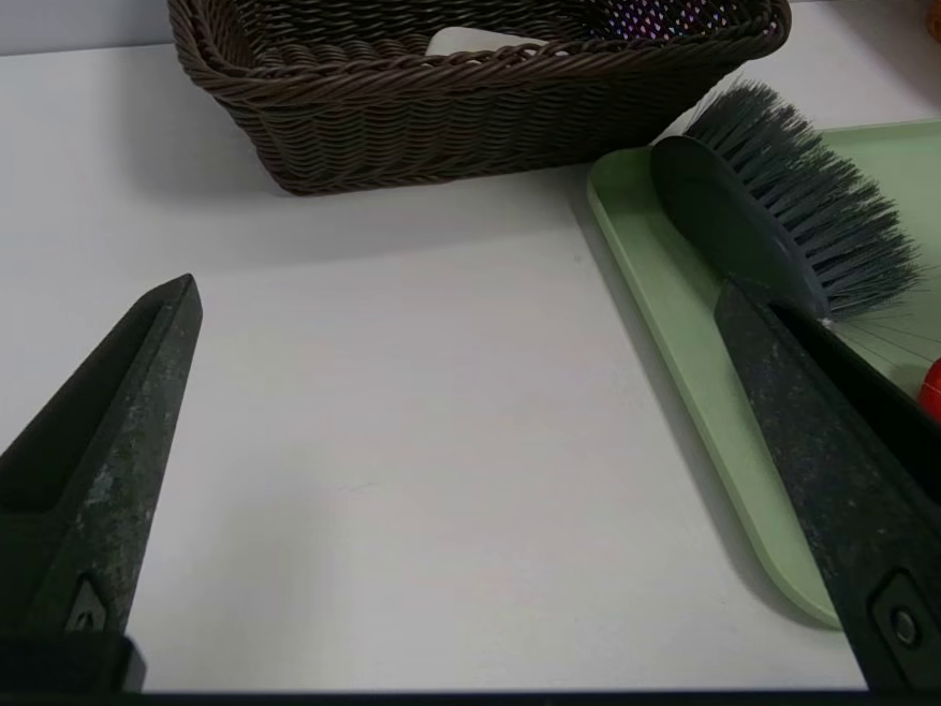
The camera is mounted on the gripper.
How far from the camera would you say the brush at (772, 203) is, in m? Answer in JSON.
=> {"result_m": 0.329}
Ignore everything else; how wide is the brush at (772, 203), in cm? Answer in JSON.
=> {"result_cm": 8.4}
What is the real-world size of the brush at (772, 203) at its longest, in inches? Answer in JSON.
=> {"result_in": 5.1}
